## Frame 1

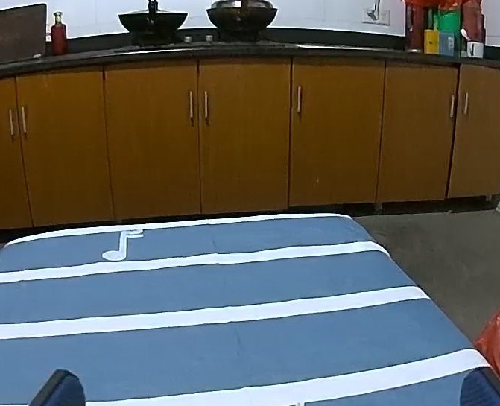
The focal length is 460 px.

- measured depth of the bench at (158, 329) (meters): 0.4
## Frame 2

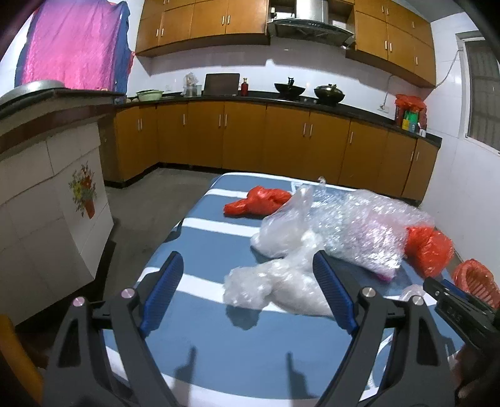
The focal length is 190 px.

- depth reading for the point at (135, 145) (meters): 1.5
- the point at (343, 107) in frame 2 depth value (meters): 1.8
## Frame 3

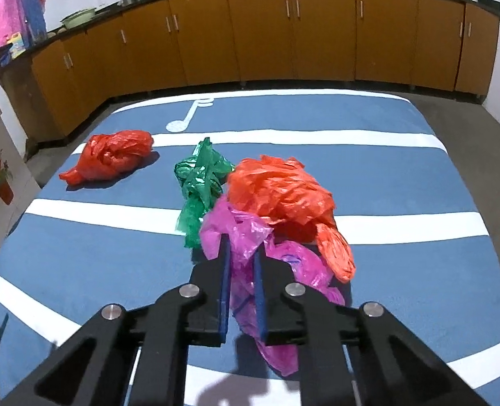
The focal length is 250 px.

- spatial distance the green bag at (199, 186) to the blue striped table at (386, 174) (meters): 0.2
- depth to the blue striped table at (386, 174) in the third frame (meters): 0.2
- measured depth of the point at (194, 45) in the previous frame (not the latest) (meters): 1.6
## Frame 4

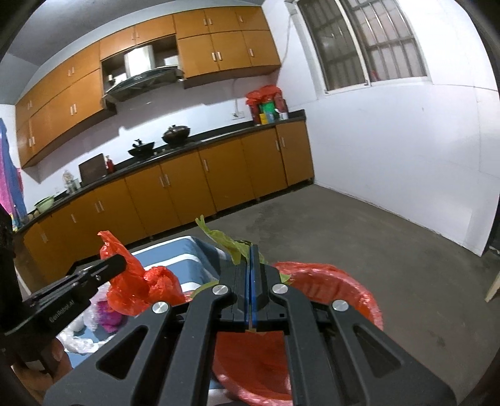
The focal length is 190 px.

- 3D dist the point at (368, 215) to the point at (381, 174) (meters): 0.3
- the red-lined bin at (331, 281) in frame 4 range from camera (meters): 0.3
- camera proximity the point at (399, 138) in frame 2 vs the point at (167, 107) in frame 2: point at (399, 138) in frame 2
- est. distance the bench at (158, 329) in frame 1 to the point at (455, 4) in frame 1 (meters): 2.4
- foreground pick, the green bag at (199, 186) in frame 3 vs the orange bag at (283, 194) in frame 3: orange bag
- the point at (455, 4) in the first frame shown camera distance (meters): 2.1
